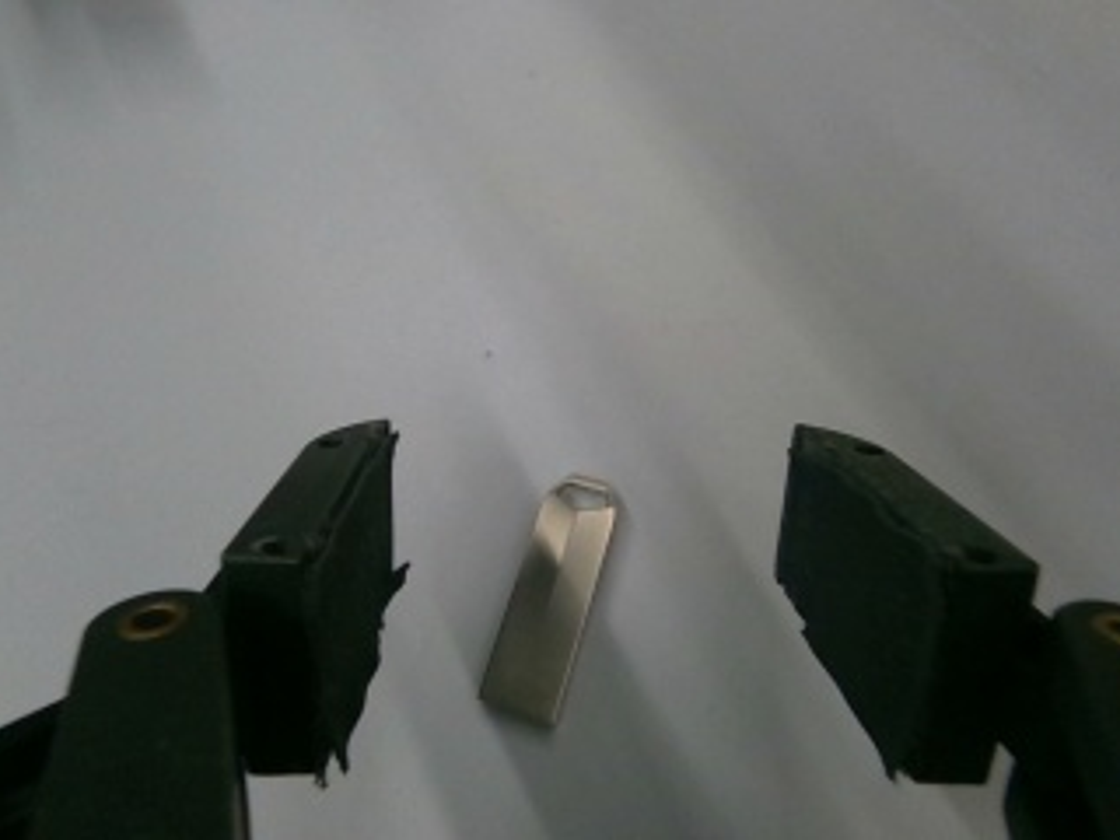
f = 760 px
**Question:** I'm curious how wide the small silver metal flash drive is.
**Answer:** 1.3 centimetres.

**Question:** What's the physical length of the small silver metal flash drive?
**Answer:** 3.9 centimetres.

